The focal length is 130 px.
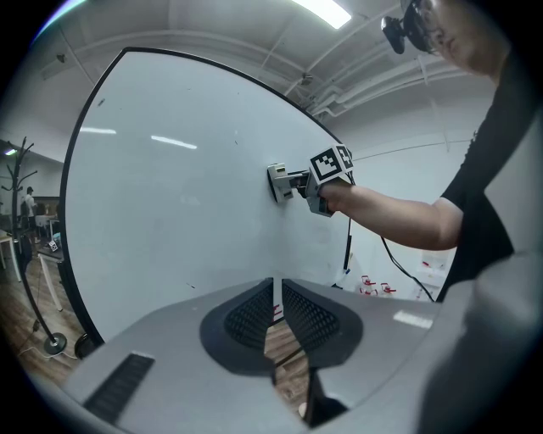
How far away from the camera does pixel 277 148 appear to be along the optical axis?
38.8cm

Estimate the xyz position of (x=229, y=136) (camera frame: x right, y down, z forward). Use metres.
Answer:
(-0.114, -0.210, 0.293)

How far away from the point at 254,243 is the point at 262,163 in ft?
0.776

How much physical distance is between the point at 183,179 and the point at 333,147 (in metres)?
0.319

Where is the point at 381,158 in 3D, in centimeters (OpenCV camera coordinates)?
(152.8, -82.5, 140.2)

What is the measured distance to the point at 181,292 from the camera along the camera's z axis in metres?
0.245

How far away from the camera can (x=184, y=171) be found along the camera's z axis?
0.241m

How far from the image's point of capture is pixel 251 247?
35.4 centimetres

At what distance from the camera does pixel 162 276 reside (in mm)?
222

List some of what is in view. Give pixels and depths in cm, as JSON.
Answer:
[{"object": "whiteboard", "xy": [169, 212], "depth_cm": 23.0}, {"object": "eraser", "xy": [277, 183], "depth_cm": 34.1}]

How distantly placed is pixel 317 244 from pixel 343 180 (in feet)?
1.220

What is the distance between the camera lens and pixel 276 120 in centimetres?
37.7

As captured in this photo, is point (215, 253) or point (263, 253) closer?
point (215, 253)

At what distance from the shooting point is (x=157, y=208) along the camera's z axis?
214 mm

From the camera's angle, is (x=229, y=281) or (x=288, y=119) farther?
(x=288, y=119)

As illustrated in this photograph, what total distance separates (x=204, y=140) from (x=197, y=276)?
330 mm

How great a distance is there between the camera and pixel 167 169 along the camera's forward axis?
21.9cm
